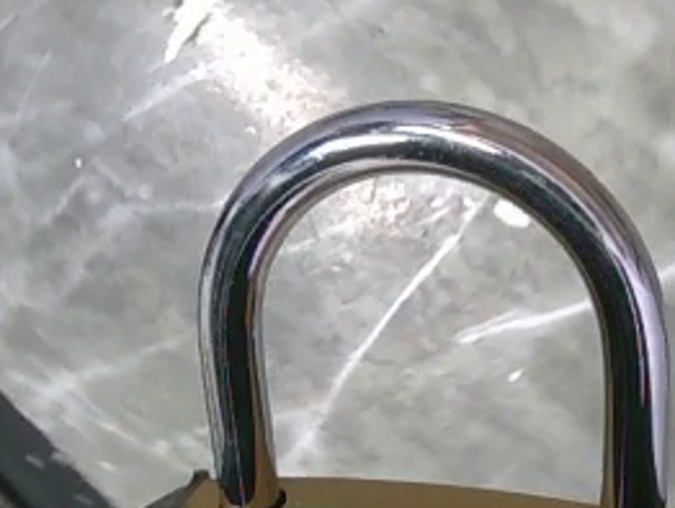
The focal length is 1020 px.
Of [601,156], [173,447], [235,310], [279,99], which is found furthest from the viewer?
[173,447]

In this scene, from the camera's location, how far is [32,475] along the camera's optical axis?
290 mm

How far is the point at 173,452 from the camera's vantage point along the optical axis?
0.885ft

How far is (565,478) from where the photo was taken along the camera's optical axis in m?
0.235

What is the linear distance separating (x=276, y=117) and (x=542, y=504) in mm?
144

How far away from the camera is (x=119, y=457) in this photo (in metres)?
0.276

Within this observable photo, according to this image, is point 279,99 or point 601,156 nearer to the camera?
point 601,156

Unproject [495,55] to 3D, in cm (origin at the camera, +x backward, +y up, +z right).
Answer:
(-22.9, 4.4, 3.5)

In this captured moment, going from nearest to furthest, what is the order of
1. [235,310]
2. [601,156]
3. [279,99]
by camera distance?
[235,310]
[601,156]
[279,99]

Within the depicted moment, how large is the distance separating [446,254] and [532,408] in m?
0.042

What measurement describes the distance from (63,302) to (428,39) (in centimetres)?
11.7

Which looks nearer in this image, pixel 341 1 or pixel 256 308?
pixel 256 308

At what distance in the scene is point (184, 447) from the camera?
268mm

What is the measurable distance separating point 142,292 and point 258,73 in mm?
63

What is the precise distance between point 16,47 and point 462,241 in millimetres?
121

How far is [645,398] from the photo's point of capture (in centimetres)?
10.7

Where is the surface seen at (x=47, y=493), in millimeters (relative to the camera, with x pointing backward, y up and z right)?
(-289, -67, -80)

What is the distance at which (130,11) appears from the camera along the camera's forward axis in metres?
0.257

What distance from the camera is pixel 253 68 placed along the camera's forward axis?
0.248 m

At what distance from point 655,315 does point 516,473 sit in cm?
13.9

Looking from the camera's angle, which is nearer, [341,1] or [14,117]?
[341,1]

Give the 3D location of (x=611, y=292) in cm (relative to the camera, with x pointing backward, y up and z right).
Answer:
(-10.7, -0.4, 2.9)

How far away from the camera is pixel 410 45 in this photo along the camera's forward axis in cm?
23.5
